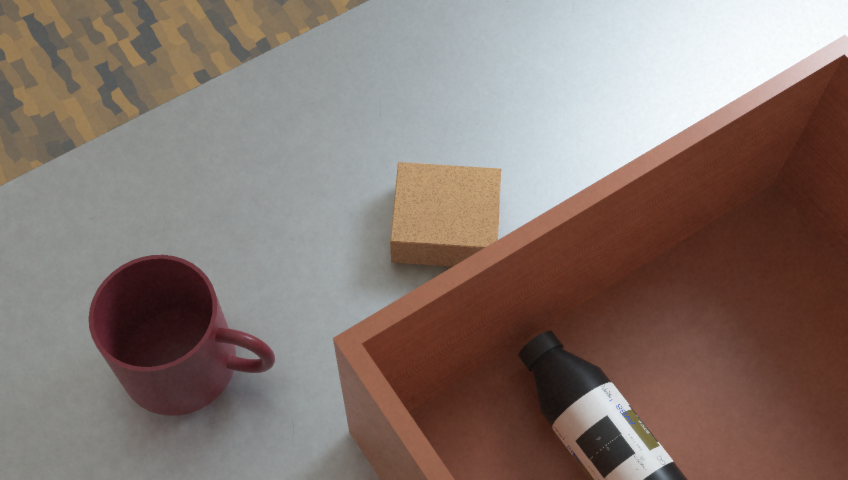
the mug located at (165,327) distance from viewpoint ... 82.2cm.
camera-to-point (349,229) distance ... 86.6cm.
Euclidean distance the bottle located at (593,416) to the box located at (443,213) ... 19.3cm.
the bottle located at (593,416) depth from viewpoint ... 73.9cm.
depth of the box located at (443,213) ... 83.3cm.
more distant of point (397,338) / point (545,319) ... Point (545,319).
